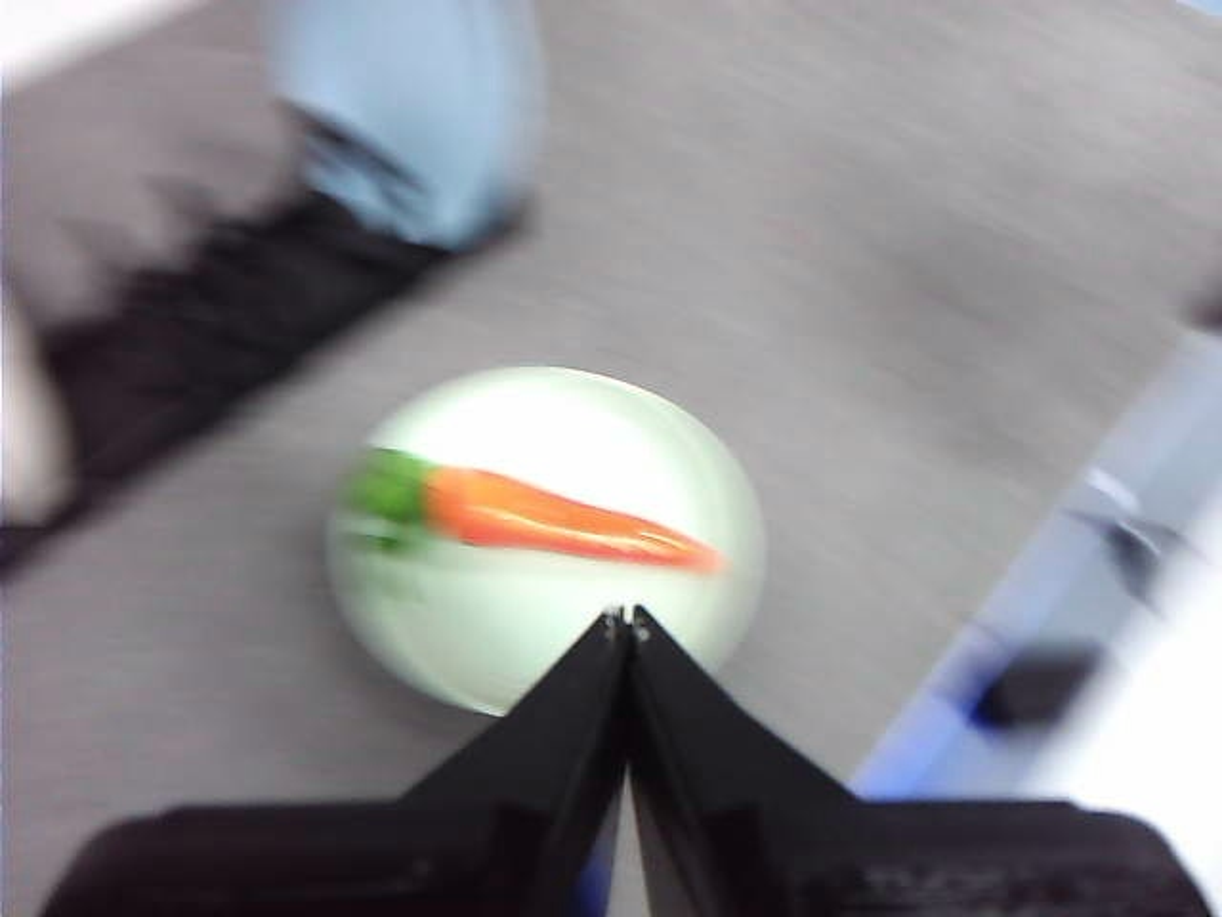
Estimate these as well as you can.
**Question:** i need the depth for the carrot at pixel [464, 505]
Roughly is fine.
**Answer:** 45 cm.

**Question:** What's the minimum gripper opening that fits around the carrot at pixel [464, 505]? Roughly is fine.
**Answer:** 3 cm.

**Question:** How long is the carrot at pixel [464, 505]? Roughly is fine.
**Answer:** 22 cm.

